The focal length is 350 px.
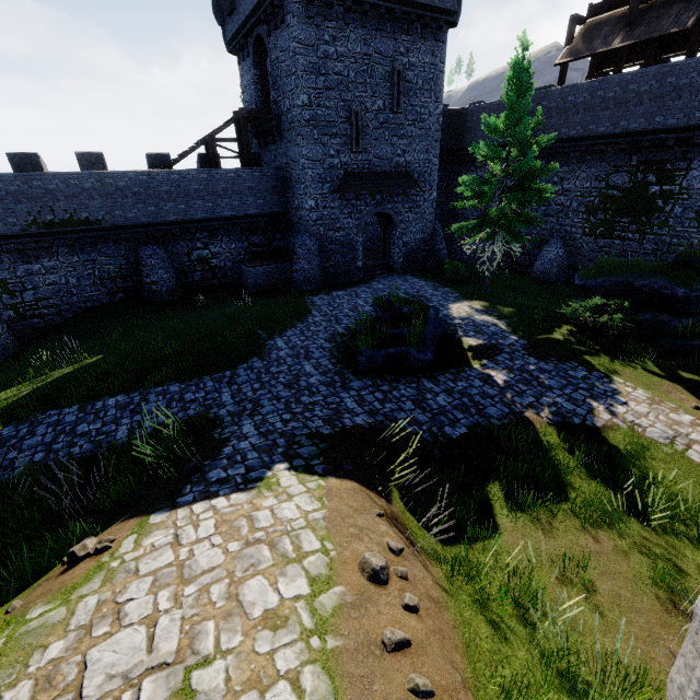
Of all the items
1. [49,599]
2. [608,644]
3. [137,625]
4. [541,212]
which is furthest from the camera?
[541,212]

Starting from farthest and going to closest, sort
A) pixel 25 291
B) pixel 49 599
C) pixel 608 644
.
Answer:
pixel 25 291
pixel 608 644
pixel 49 599

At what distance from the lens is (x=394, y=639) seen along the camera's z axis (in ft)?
9.45

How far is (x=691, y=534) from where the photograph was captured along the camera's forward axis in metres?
6.39

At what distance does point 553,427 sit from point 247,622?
29.4 ft

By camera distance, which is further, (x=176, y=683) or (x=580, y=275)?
(x=580, y=275)

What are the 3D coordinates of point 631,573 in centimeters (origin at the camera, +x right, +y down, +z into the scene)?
(451, 358, 561)

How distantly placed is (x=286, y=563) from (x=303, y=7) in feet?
73.5

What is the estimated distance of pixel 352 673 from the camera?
2623 mm

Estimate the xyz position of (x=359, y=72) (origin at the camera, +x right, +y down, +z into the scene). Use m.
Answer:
(0.50, -14.87, 18.77)

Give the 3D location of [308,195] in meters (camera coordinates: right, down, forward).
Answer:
(-2.33, -8.81, 19.92)

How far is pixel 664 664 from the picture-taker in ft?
14.5

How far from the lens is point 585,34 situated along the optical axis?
748 inches

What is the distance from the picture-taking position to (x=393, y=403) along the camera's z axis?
9.79 metres

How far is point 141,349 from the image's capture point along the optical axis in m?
14.2

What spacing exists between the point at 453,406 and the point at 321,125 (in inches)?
664

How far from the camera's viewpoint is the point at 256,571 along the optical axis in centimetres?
355

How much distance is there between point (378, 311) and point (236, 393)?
6004 millimetres

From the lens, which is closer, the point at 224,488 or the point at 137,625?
the point at 137,625

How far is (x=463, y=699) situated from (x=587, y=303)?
631 inches

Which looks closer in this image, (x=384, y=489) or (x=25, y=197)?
(x=384, y=489)

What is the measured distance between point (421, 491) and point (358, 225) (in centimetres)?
1852

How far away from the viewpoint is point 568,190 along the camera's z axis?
2100cm
